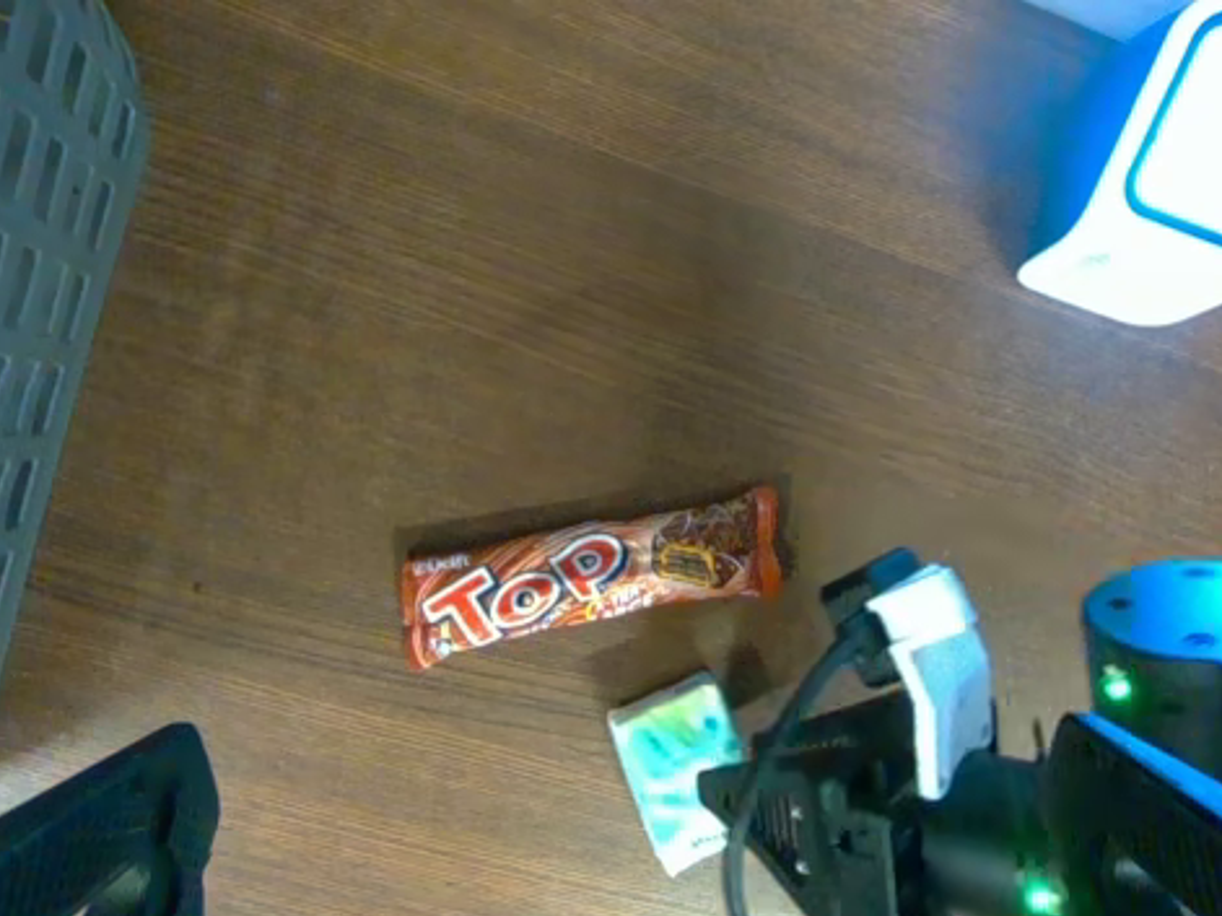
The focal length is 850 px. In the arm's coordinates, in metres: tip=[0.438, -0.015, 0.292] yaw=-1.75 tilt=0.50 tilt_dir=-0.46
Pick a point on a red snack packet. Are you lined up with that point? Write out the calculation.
Red snack packet: pixel (561, 579)
Going straight down, the gripper lands at: (536, 559)
Offset right in the image ≈ 0.012 m
Offset up in the image ≈ -0.010 m
Image right, in the arm's axes = (cos(yaw), sin(yaw)) = (cos(-1.75), sin(-1.75)) = (-0.178, -0.984)
Image up, in the arm's axes = (-sin(yaw), cos(yaw)) = (0.984, -0.178)
Move = offset right · image right + offset up · image up = 0.012 · (-0.178, -0.984) + (-0.010) · (0.984, -0.178) = (-0.012, -0.010) m
Target = tip + move = (0.438, -0.015) + (-0.012, -0.010) = (0.426, -0.025) m
Distance to move = √((-0.012)² + (-0.010)²) = 0.016 m
Lined up (within 0.02 m)? 0.016 < 0.02, so yes
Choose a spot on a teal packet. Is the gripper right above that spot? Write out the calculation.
Teal packet: pixel (670, 727)
Going straight down, the gripper lands at: (536, 559)
Offset right in the image ≈ 0.063 m
Offset up in the image ≈ -0.078 m
Image right, in the arm's axes = (cos(yaw), sin(yaw)) = (cos(-1.75), sin(-1.75)) = (-0.178, -0.984)
Image up, in the arm's axes = (-sin(yaw), cos(yaw)) = (0.984, -0.178)
Move = offset right · image right + offset up · image up = 0.063 · (-0.178, -0.984) + (-0.078) · (0.984, -0.178) = (-0.088, -0.048) m
Target = tip + move = (0.438, -0.015) + (-0.088, -0.048) = (0.350, -0.063) m
Distance to move = √((-0.088)² + (-0.048)²) = 0.100 m
Lined up (within 0.02 m)? 0.100 ≥ 0.02, so no
